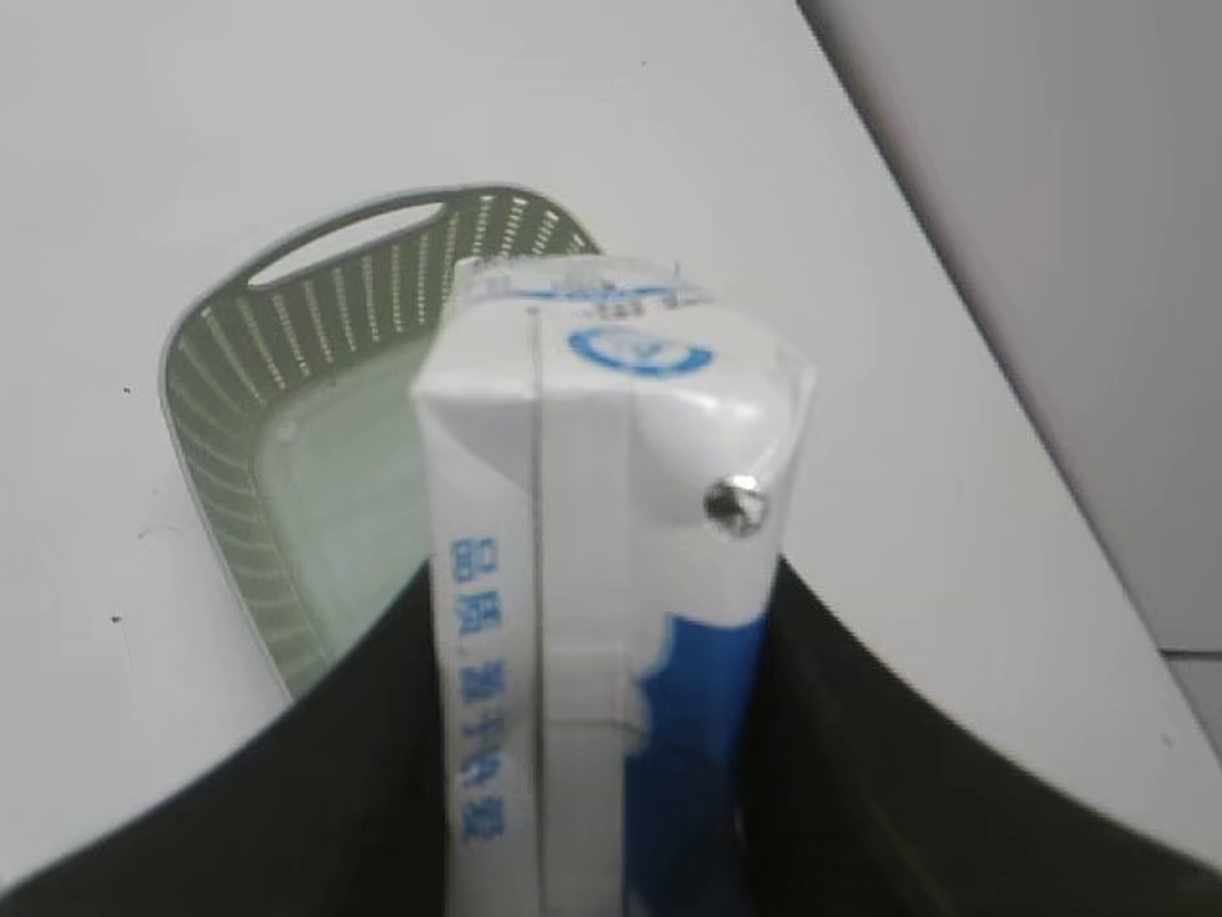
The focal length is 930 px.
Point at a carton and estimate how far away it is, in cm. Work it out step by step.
Pixel: (608, 575)
Edges: (434, 586), (772, 586)
Apparent size = 772 - 434 = 338 px
Real size: about 3.2 cm
Depth = focal length * real size / apparent size = 930 * 3.2 / 338 = 8.8 cm
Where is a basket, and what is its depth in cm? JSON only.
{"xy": [270, 480], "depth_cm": 34.5}
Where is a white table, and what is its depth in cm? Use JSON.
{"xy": [231, 155], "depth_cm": 37.2}
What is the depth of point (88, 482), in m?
0.33
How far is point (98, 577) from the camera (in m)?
0.33
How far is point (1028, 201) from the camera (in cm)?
41.2
